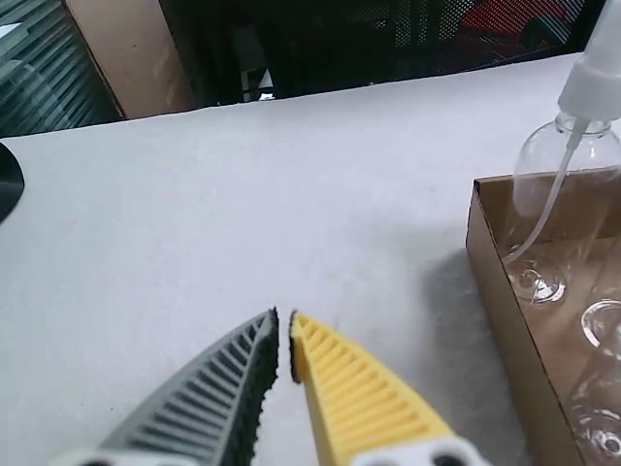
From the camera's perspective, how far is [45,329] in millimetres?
281

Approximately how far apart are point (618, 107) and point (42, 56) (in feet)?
3.566

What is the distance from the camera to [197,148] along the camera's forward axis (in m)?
0.412

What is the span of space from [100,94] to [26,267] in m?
0.886

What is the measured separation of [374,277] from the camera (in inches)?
10.68

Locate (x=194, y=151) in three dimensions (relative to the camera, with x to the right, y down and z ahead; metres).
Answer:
(-0.108, -0.078, 0.408)

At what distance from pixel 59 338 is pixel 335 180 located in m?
0.219

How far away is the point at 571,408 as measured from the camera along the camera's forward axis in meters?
0.201

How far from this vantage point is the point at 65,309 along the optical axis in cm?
29.1

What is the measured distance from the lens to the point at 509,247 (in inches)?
9.56

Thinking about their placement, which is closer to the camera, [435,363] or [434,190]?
[435,363]

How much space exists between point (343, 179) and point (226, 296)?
0.133 m

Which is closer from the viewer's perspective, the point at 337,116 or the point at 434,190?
the point at 434,190

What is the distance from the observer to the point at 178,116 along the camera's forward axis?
0.465 m

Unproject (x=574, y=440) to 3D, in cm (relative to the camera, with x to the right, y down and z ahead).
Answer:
(8.7, 6.7, 14.4)

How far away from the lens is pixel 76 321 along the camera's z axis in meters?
0.282

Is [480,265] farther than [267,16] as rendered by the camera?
No
